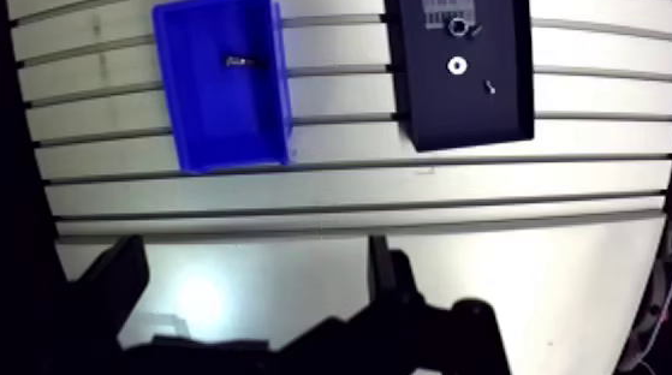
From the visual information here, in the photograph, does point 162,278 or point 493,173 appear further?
point 162,278

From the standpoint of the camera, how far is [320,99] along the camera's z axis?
1.489 ft

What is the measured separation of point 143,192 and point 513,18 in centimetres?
44.0

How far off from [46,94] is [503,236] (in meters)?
0.553

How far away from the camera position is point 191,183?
48.9 cm

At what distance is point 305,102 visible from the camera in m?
0.456

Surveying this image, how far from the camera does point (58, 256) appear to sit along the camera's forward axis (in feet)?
1.732

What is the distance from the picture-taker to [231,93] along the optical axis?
44.8 centimetres

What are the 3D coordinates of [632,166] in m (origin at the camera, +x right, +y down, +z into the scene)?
(0.361, -0.027, 0.477)

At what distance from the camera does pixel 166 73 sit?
0.372 m

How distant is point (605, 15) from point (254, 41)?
1.220 ft

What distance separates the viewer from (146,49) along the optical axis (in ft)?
1.414

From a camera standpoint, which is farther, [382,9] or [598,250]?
[598,250]

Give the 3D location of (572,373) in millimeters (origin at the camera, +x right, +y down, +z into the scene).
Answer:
(362, 283, 595)

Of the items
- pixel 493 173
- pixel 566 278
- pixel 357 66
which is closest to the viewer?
pixel 357 66

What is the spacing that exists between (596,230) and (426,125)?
26.0cm

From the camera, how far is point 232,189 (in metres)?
0.493

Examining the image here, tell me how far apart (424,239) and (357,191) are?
9.3 centimetres

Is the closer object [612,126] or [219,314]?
[612,126]

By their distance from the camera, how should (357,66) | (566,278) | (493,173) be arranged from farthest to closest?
(566,278), (493,173), (357,66)

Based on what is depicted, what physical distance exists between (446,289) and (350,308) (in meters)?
0.118

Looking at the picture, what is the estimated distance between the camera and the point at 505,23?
413 mm

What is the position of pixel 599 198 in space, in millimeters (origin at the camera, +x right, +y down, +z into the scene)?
(321, 13, 497)
